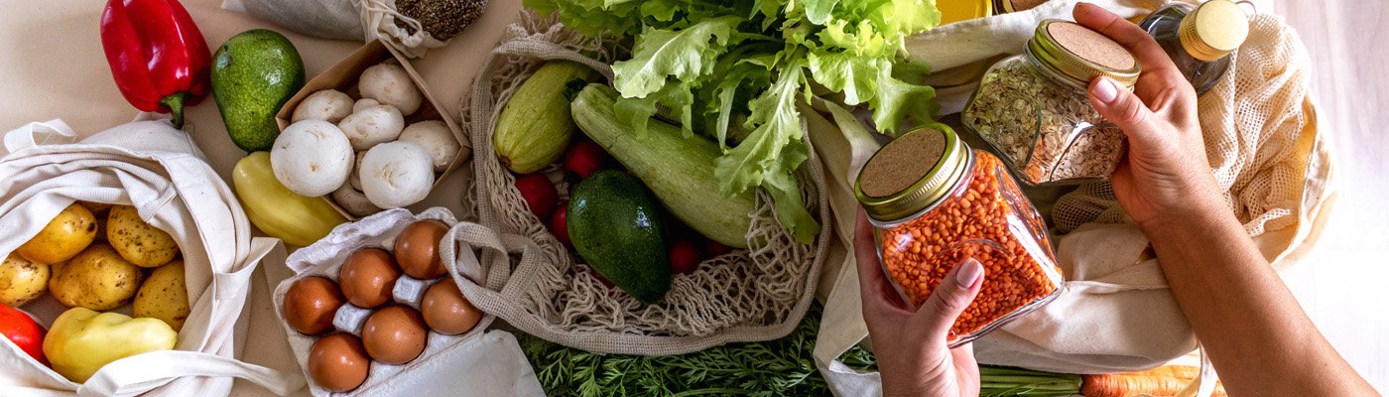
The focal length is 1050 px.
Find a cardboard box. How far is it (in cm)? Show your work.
Pixel: (349, 86)
Endpoints: (315, 76), (471, 145)
Span in pixels = √((471 − 315)² + (145 − 76)²) = 171 px
Actual span ≈ 13.4 cm
Distance from the camera = focal length × actual span ÷ span in pixels = 1050 × 13.4 ÷ 171 = 82.3 cm
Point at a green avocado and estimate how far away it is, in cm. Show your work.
Pixel: (621, 233)
Endpoints: (589, 175), (657, 300)
Span in pixels = √((657 − 589)² + (300 − 175)²) = 142 px
Actual span ≈ 10.2 cm
Distance from the camera = focal length × actual span ÷ span in pixels = 1050 × 10.2 ÷ 142 = 75.4 cm
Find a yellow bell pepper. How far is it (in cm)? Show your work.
Pixel: (101, 340)
Endpoints: (44, 348), (177, 331)
Span in pixels = √((177 − 44)² + (348 − 331)²) = 134 px
Actual span ≈ 9.9 cm
Distance from the camera = focal length × actual span ÷ span in pixels = 1050 × 9.9 ÷ 134 = 77.6 cm
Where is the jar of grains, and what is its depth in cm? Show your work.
Pixel: (957, 226)
Endpoints: (879, 152), (1035, 307)
Span in pixels = √((1035 − 879)² + (307 − 152)²) = 220 px
Actual span ≈ 11.9 cm
Distance from the camera = focal length × actual span ÷ span in pixels = 1050 × 11.9 ÷ 220 = 56.8 cm
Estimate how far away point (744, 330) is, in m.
0.77
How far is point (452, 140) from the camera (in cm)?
82.3
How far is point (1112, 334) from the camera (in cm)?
66.9
